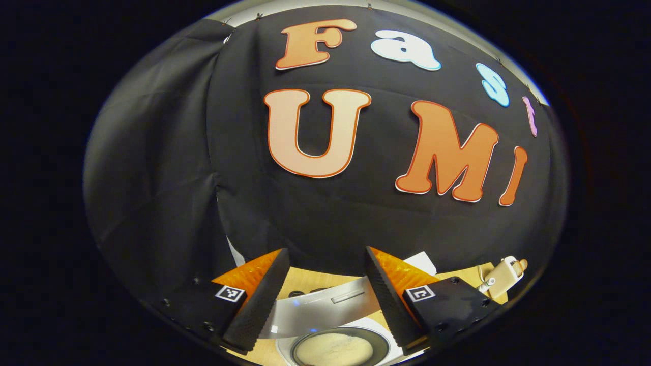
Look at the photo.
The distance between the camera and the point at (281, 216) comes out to twenty-two inches.
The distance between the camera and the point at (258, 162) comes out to twenty inches.
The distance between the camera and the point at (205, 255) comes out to nineteen inches.
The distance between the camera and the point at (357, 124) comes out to sixteen inches.
